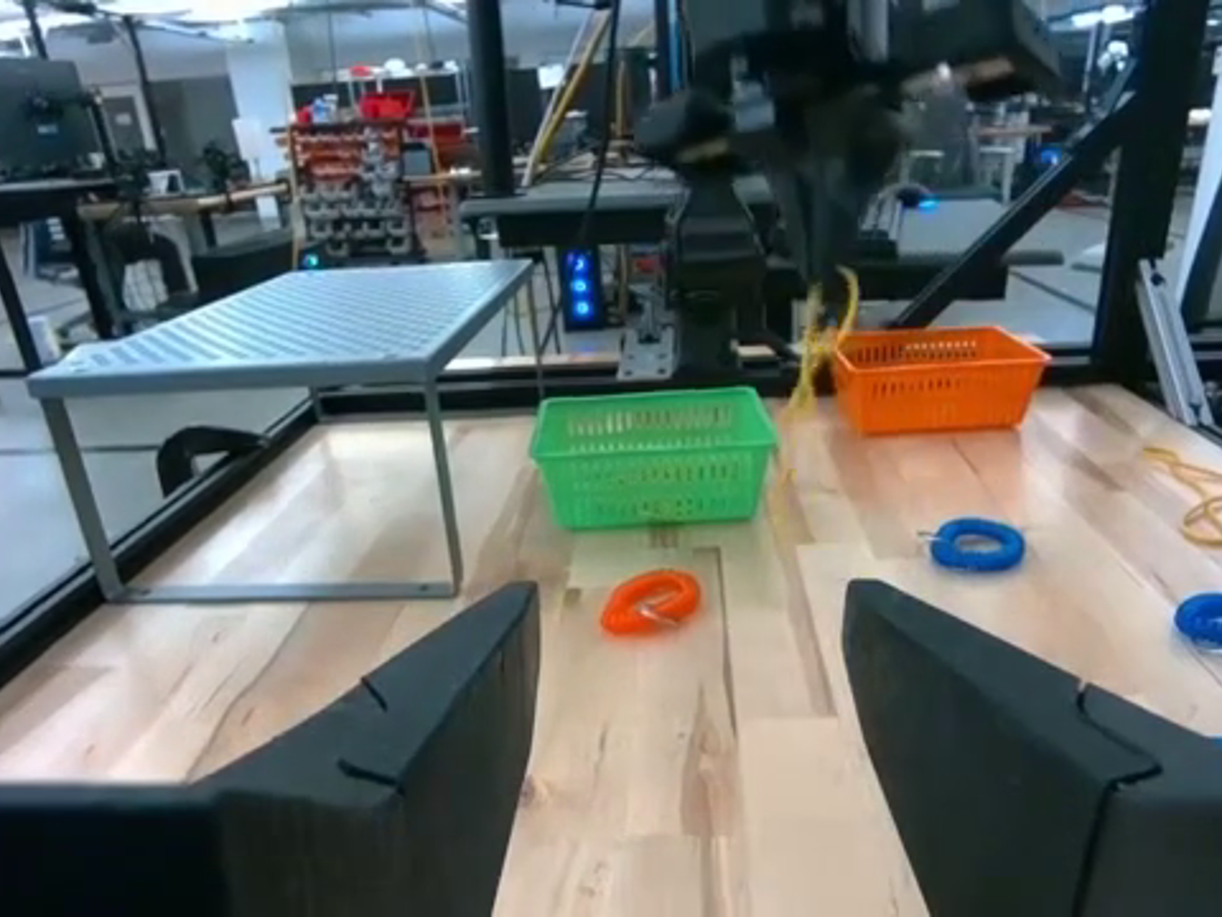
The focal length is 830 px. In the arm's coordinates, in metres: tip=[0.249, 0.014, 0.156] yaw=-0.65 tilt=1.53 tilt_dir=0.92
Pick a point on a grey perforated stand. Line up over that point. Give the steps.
Grey perforated stand: at (367, 327)
Where the gripper would land: below the image
Offset right in the image ≈ -0.160 m
Offset up in the image ≈ 0.381 m
Image right, in the arm's axes = (cos(yaw), sin(yaw)) = (cos(-0.65), sin(-0.65)) = (0.796, -0.605)
Image up, in the arm's axes = (-sin(yaw), cos(yaw)) = (0.605, 0.796)
Move = offset right × image right + offset up × image up = -0.160 × (0.796, -0.605) + 0.381 × (0.605, 0.796) = (0.103, 0.400) m
Goal = tip + move = (0.249, 0.014) + (0.103, 0.400) = (0.352, 0.414) m
Length of the move = √(0.103² + 0.400²) = 0.413 m
Already lined up (within 0.02 m)? 0.413 ≥ 0.02, so no
